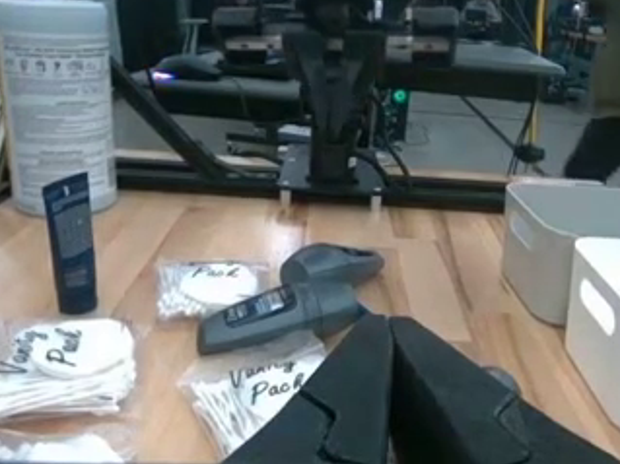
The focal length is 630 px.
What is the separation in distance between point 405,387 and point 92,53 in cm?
61.4

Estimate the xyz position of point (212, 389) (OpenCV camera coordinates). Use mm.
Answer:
(-57, 93, 375)

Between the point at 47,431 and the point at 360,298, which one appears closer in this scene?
the point at 47,431

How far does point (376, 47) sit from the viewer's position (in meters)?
0.457

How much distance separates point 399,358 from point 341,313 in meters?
0.358

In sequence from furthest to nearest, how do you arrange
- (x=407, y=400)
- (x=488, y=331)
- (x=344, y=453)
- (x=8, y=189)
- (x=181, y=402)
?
1. (x=8, y=189)
2. (x=488, y=331)
3. (x=181, y=402)
4. (x=407, y=400)
5. (x=344, y=453)

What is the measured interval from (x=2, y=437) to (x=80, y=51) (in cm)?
39.8

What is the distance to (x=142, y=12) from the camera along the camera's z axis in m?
5.136

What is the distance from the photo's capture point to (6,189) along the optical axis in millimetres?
708

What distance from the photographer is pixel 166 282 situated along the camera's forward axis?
1.634 feet

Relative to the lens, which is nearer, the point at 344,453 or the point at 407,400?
the point at 344,453

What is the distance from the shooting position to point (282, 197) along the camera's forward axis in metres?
0.733

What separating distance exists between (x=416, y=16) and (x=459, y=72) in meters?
0.622

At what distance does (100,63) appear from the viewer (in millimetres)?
633

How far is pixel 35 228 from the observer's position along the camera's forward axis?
0.626 m

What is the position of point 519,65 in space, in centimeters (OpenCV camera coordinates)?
(36.0, -28.6, 105.8)

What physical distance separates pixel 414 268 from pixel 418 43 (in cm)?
21.0

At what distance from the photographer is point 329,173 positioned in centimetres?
75.1

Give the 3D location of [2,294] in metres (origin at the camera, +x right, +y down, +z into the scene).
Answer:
(-0.237, 0.048, 0.494)

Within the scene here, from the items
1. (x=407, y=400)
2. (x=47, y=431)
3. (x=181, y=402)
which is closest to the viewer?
(x=407, y=400)

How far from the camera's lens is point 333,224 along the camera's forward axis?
2.245 feet

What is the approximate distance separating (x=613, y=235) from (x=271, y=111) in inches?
27.04

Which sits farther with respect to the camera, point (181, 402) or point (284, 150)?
point (284, 150)
